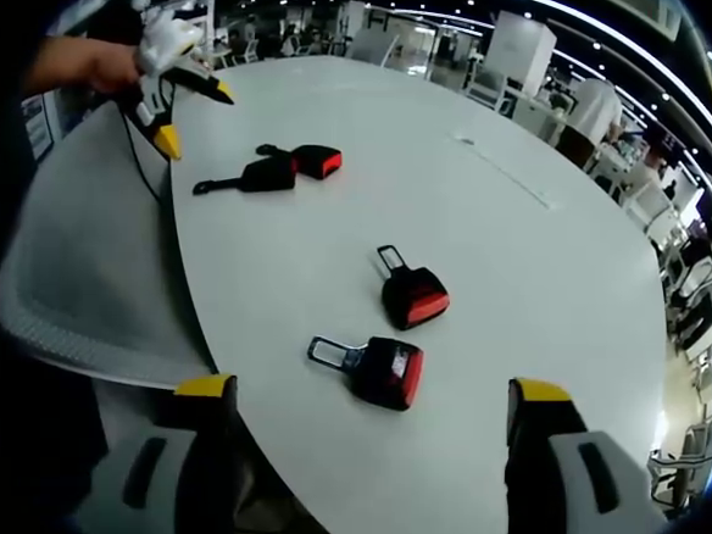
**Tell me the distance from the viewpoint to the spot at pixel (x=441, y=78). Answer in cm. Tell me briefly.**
Approximately 352.7 cm.

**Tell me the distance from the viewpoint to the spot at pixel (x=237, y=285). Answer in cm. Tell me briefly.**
Approximately 23.3 cm.

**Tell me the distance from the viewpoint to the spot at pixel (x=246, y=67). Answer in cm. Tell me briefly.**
Approximately 109.3 cm.

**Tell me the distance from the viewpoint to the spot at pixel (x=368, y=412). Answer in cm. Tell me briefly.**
Approximately 17.6 cm.

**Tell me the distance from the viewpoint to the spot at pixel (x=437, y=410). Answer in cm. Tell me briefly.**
Approximately 18.0 cm.

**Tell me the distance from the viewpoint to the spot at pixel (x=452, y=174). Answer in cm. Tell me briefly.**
Approximately 40.3 cm.

